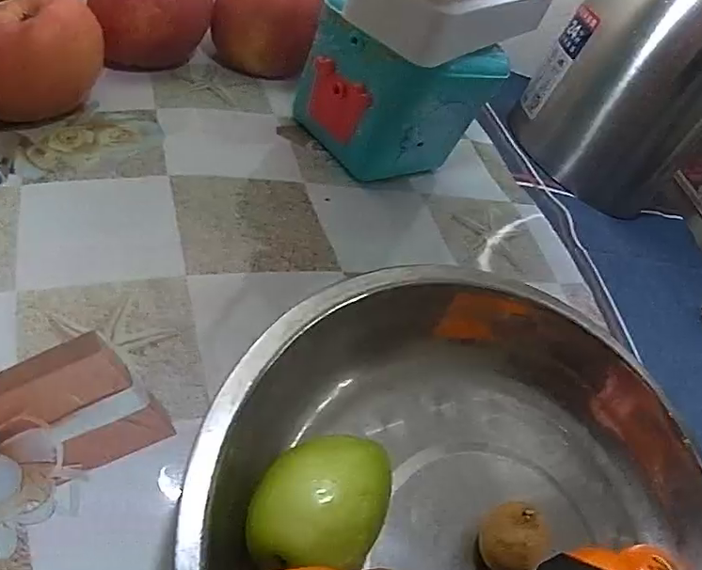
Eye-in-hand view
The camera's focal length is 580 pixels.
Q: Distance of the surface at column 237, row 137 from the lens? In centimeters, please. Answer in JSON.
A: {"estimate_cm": 29.5}
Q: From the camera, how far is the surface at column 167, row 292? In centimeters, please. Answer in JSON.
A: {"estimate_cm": 21.5}
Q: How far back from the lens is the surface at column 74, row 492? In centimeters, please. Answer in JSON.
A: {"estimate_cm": 15.6}
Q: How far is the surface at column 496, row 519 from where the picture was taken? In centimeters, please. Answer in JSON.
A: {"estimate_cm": 18.4}
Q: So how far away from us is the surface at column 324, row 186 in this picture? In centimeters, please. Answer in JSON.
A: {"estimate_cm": 29.2}
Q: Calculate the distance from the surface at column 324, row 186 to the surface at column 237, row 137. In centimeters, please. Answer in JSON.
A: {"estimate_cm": 5.3}
